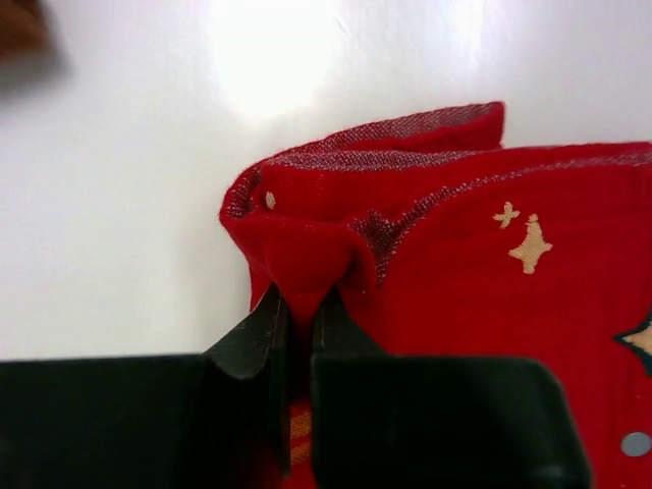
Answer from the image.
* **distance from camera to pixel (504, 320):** 17.9cm
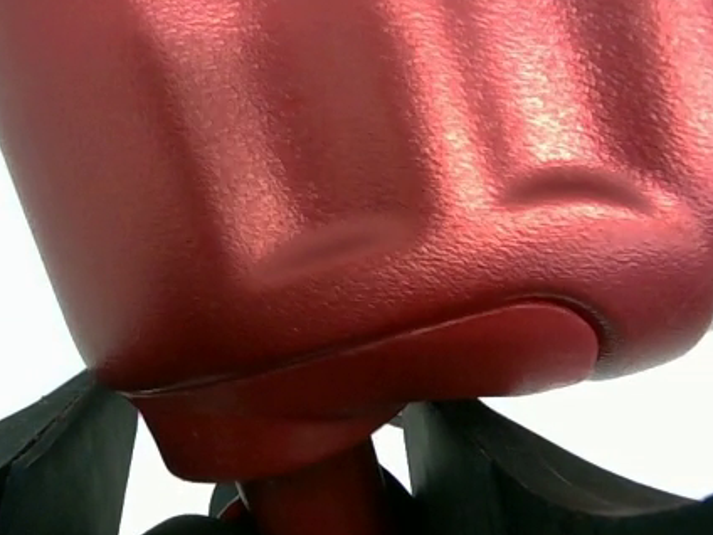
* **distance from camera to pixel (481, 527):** 8.6cm
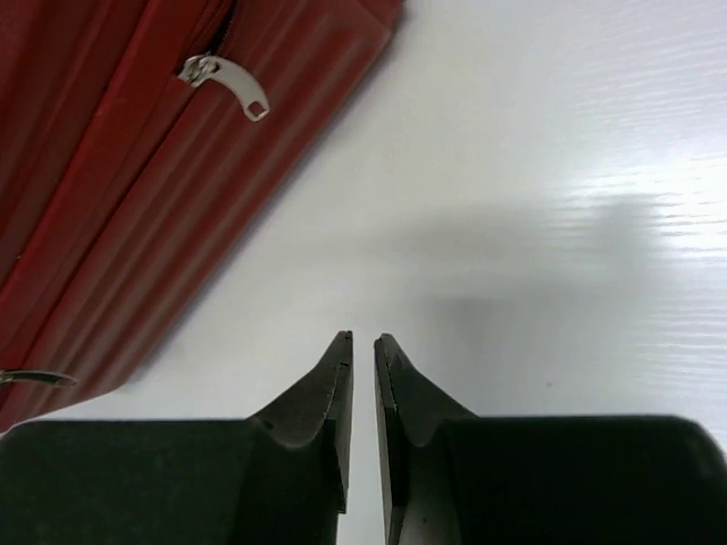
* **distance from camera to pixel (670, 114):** 19.6cm
